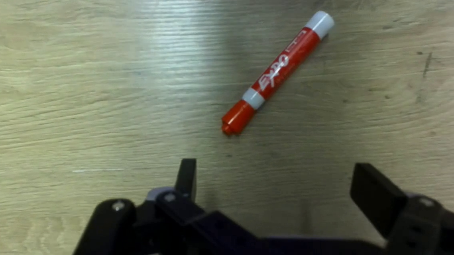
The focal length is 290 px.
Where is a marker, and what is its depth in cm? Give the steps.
Location: (315, 31)
Opposite edges: (224, 133), (328, 14)
Size in pixels = sqrt((328 - 224)^2 + (133 - 14)^2) = 158 px
Physical size ≈ 12.1 cm
Distance from the camera = focal length * physical size / size in pixels = 290 * 12.1 / 158 = 22.2 cm
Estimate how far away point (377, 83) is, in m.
0.244
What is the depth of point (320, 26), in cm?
22.5
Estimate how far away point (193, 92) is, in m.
0.245
